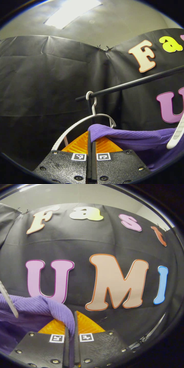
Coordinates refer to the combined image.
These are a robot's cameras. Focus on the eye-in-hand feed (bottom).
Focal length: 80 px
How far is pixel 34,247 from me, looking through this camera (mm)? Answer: I'd estimate 365 millimeters.
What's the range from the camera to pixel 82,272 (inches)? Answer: Approximately 14.3 inches.
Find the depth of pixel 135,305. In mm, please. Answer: Looks like 388 millimeters.
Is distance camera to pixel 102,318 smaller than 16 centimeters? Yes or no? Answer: No
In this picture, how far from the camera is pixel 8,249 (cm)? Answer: Somewhere near 32.4 centimeters.
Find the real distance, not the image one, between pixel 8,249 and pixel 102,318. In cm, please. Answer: About 80.6 centimeters apart.
